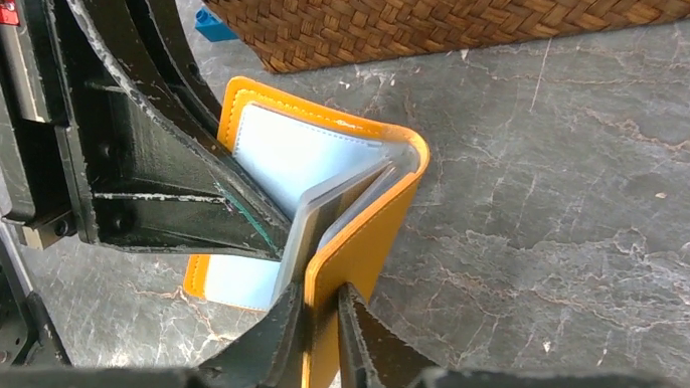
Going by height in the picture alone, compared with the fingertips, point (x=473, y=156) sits higher.
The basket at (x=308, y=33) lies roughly 177 mm from the fingertips.
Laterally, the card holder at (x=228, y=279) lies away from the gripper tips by 40 mm to the left.
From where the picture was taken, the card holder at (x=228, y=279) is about 189 mm away.
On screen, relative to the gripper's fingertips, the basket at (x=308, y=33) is higher.
